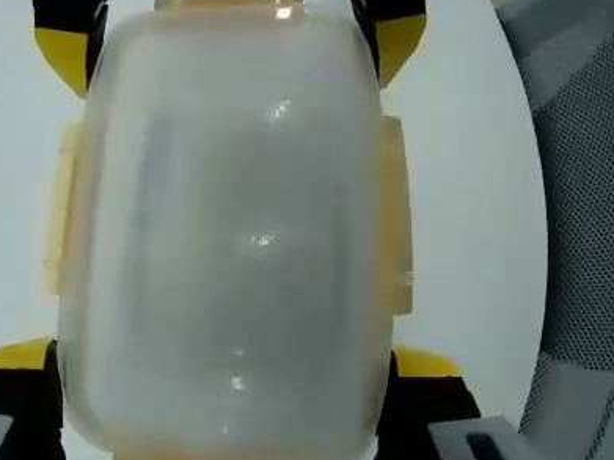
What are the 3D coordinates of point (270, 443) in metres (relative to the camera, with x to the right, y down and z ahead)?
(-0.008, 0.075, 0.099)

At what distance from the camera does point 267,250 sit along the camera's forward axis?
11.4cm

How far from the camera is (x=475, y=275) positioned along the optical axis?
179 mm

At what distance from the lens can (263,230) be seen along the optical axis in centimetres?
11.5

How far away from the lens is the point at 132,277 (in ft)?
0.345

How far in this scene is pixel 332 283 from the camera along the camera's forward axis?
0.116 m

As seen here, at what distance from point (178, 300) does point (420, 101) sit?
177 millimetres

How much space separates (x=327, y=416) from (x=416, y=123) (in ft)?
0.533

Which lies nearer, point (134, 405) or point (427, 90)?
point (134, 405)

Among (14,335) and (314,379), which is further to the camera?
(14,335)

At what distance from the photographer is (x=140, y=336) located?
100 mm

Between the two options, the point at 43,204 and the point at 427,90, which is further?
the point at 427,90

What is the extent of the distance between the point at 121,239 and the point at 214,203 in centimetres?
3.7

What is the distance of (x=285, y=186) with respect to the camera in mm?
120

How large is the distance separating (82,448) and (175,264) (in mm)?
155

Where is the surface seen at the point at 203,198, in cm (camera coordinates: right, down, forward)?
(-3.7, -1.1, 11.4)

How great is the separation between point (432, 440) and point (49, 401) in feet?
0.313

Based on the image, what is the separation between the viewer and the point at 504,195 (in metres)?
0.189

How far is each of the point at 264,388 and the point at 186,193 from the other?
0.244 ft

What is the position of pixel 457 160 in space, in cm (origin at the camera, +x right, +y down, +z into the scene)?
(9.5, -3.9, 18.8)

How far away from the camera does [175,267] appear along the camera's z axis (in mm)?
108
